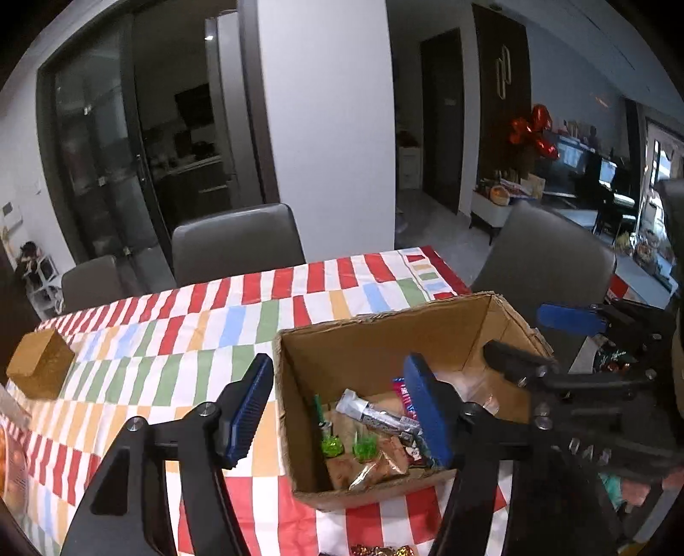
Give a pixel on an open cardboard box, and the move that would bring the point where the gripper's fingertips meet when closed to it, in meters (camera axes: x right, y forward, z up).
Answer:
[376,329], offset (0.037, 0.116, -0.002)

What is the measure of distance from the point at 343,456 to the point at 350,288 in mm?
327

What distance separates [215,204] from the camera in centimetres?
296.5

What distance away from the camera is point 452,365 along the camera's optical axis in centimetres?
31.9

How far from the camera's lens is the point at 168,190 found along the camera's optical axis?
106.18 inches

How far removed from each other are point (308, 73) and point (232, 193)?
83.4 centimetres

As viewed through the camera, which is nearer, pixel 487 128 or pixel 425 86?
pixel 487 128

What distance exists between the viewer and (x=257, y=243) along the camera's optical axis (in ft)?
2.182

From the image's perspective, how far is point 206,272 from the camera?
25.79 inches

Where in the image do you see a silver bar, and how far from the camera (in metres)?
[376,417], 0.276 metres

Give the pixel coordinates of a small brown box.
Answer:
(41, 370)

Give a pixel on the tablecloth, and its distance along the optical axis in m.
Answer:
(214, 342), 0.426 m

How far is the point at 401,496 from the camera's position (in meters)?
0.220

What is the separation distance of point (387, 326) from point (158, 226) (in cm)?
156.2

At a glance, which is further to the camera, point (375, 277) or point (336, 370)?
point (375, 277)

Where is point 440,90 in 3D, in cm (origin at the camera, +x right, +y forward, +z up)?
(116.8, 219.5, 230.0)

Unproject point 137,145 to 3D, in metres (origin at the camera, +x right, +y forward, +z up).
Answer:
(-1.089, 0.939, 0.786)

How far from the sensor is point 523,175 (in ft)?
6.348

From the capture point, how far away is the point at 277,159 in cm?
110.9

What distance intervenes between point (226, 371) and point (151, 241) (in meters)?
1.481

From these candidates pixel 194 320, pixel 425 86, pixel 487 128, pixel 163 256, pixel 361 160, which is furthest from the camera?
pixel 425 86
